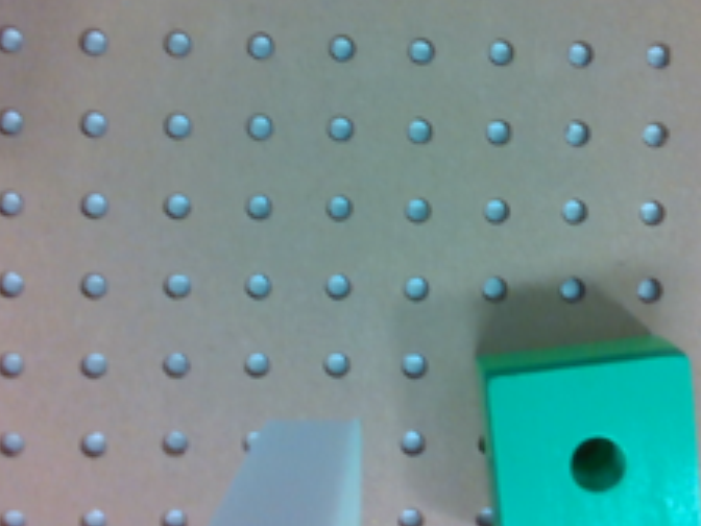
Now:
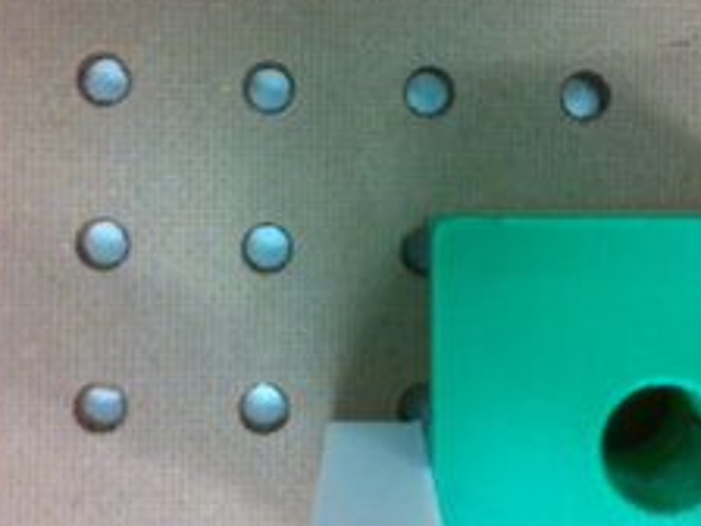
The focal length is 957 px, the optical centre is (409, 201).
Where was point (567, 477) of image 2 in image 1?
[559, 483]
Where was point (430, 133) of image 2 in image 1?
[495, 309]
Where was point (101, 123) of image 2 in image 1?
[337, 307]
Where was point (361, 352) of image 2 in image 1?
[460, 416]
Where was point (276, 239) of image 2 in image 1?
[419, 361]
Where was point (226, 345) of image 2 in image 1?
[395, 413]
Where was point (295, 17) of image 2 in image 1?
[429, 254]
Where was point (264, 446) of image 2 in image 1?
[413, 461]
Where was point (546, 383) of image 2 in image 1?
[550, 442]
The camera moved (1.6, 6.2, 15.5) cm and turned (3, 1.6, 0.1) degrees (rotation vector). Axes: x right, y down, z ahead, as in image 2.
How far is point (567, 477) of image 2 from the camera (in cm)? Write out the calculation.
Same point in image 1: (559, 483)
Lens distortion: small
Corrected for the turn = (559, 483) rotated by (-3, -1.6, -0.1) degrees = (535, 537)
Disparity in y = 537 - 477 = 60 px
Pixels from centre = 537 - 201 = 336 px
Depth = (focal length * move down - pixels from centre * move ahead) / disparity = (957 * 6.2 - 336 * 15.5) / 60 = (5933.4 - 5208) / 60 = 725.4 / 60 = 12.1 cm
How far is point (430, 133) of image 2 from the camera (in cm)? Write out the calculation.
Same point in image 1: (495, 309)
Lens distortion: small
Corrected for the turn = (495, 309) rotated by (-3, -1.6, -0.1) degrees = (469, 360)
Disparity in y = 360 - 133 = 227 px
Pixels from centre = 360 - 201 = 159 px
Depth = (focal length * move down - pixels from centre * move ahead) / disparity = (957 * 6.2 - 159 * 15.5) / 227 = (5933.4 - 2464.5) / 227 = 3468.9 / 227 = 15.3 cm
